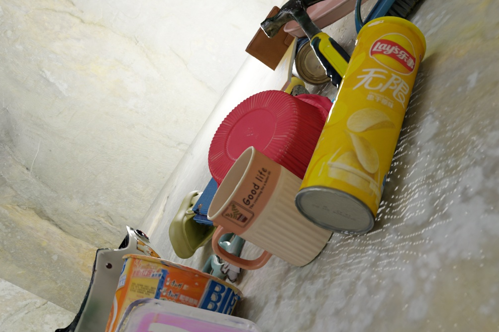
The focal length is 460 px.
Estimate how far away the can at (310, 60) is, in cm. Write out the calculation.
Edge pixels: (298, 38), (323, 84)
Actual size parallel to the image plane ≈ 8.8 cm
Size in the image = √((323 − 298)² + (84 − 38)²) = 52 px
Distance from the camera = focal length × actual size / size in the image = 460 × 8.8 / 52 = 77.8 cm
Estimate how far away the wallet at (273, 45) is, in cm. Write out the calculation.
Edge pixels: (279, 7), (248, 54)
Actual size parallel to the image plane ≈ 11.1 cm
Size in the image = √((279 − 248)² + (54 − 7)²) = 56 px
Distance from the camera = focal length × actual size / size in the image = 460 × 11.1 / 56 = 91.2 cm
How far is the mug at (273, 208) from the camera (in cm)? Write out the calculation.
Edge pixels: (224, 178), (326, 244)
Actual size parallel to the image plane ≈ 12.4 cm
Size in the image = √((326 − 224)² + (244 − 178)²) = 121 px
Distance from the camera = focal length × actual size / size in the image = 460 × 12.4 / 121 = 47.1 cm
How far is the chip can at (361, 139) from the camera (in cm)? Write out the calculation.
Edge pixels: (393, 16), (328, 230)
Actual size parallel to the image plane ≈ 20.8 cm
Size in the image = √((393 − 328)² + (230 − 16)²) = 224 px
Distance from the camera = focal length × actual size / size in the image = 460 × 20.8 / 224 = 42.7 cm
